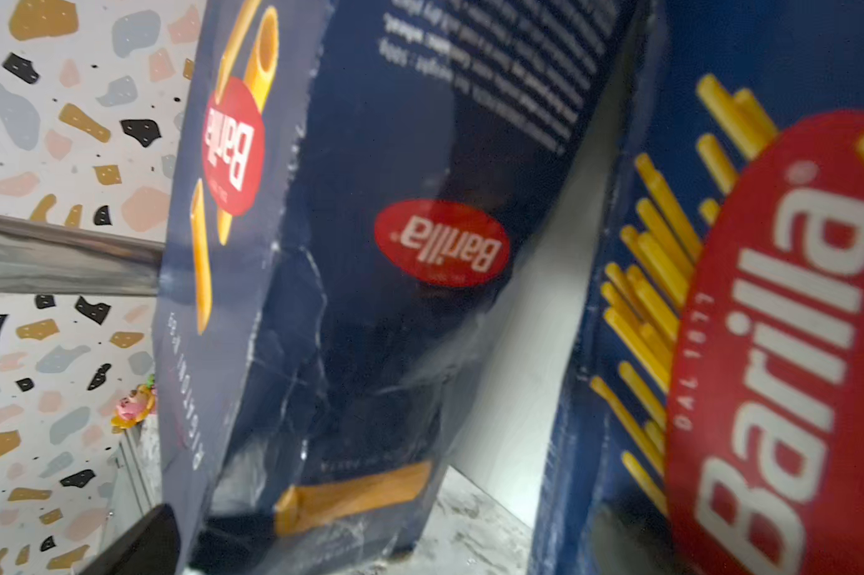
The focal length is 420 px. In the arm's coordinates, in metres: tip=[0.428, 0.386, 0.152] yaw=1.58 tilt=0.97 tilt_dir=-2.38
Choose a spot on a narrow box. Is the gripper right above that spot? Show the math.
Narrow box: pixel (801, 335)
Spot straight below the gripper: (519, 479)
Gap right in the picture: about 0.071 m
Gap up in the picture: about 0.038 m
Picture right, in the arm's axes = (cos(yaw), sin(yaw)) = (cos(1.58), sin(1.58)) = (-0.009, 1.000)
Picture up, in the arm's axes = (-sin(yaw), cos(yaw)) = (-1.000, -0.009)
Move = gap right * picture right + gap up * picture up = 0.071 * (-0.009, 1.000) + 0.038 * (-1.000, -0.009) = (-0.039, 0.071) m
New position = tip + move = (0.428, 0.386) + (-0.039, 0.071) = (0.389, 0.457) m
Length of the move = sqrt((-0.039)^2 + 0.071^2) = 0.081 m
Lined up (within 0.02 m)? 0.081 >= 0.02, so no
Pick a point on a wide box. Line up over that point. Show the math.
Wide box: pixel (346, 239)
Spot straight below the gripper: (519, 479)
Gap right in the picture: about 0.012 m (measured parallel to the ground, though from here the point appears left of the landing spot)
Gap up in the picture: about 0.055 m
Picture right, in the arm's axes = (cos(yaw), sin(yaw)) = (cos(1.58), sin(1.58)) = (-0.009, 1.000)
Picture up, in the arm's axes = (-sin(yaw), cos(yaw)) = (-1.000, -0.009)
Move = gap right * picture right + gap up * picture up = 0.012 * (-0.009, 1.000) + 0.055 * (-1.000, -0.009) = (-0.055, 0.012) m
New position = tip + move = (0.428, 0.386) + (-0.055, 0.012) = (0.373, 0.398) m
Length of the move = sqrt((-0.055)^2 + 0.012^2) = 0.056 m
Lined up before moving (within 0.02 m)? 0.056 >= 0.02, so no
